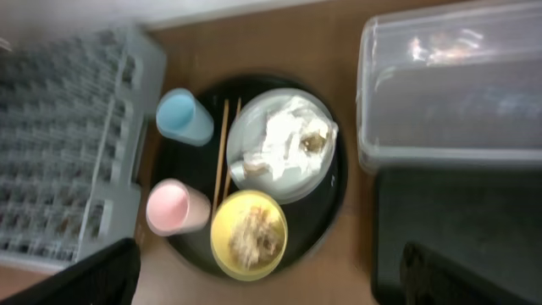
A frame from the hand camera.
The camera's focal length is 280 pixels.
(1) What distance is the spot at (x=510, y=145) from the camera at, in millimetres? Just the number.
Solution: 361
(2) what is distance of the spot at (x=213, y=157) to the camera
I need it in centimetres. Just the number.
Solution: 51.2
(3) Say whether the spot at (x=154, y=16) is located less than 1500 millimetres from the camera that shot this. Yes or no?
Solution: yes
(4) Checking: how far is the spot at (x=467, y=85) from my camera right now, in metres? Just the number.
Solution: 0.395
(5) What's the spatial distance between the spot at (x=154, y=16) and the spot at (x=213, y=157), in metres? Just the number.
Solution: 0.399
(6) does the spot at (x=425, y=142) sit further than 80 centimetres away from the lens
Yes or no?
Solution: no
